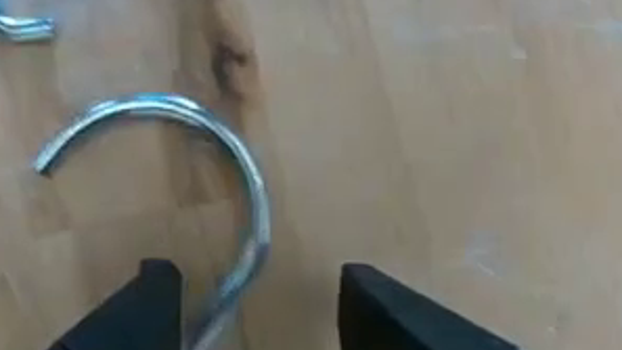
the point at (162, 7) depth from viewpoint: 4 inches
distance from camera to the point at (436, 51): 5 inches
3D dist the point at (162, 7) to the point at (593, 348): 4 inches
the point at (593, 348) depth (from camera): 5 inches
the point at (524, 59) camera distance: 5 inches
